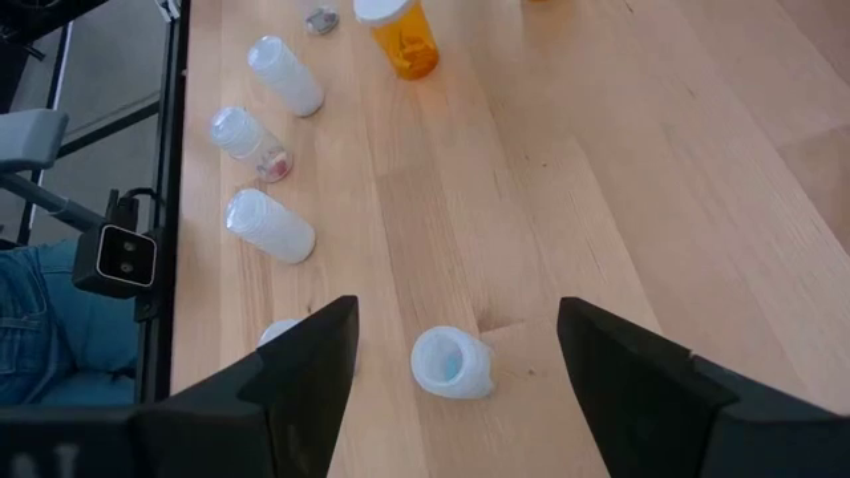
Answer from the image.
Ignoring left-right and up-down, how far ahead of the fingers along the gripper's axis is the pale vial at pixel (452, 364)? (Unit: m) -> 0.071
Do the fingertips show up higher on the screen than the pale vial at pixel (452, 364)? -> Yep
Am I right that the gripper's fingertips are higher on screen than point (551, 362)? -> Yep
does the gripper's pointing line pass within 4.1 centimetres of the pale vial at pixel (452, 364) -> Nope
